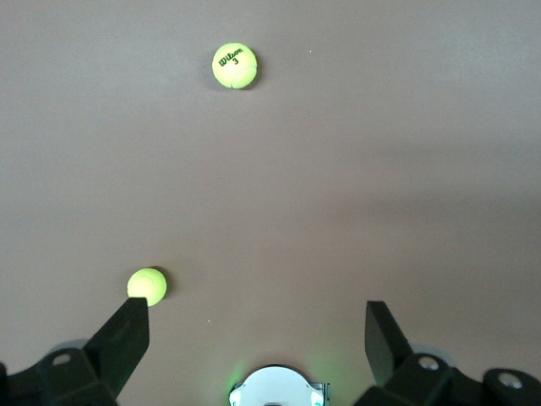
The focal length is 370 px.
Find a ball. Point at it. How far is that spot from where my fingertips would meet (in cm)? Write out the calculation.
Where the fingertips would meet: pixel (257, 321), depth ≈ 16.4 cm
Ball: pixel (234, 63), depth ≈ 55.0 cm
Forward = object depth - fingertip depth = 55.0 - 16.4 = 38.6 cm
Right of the fingertips ≈ -5.9 cm
Down from the fingertips ≈ -24.0 cm
Total distance = √(forward² + right² + down²) = √(38.6² + (-5.9)² + (-24.0)²) = 45.8 cm
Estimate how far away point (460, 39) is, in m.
0.591
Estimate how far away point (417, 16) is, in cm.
58.5
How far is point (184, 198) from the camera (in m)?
0.663
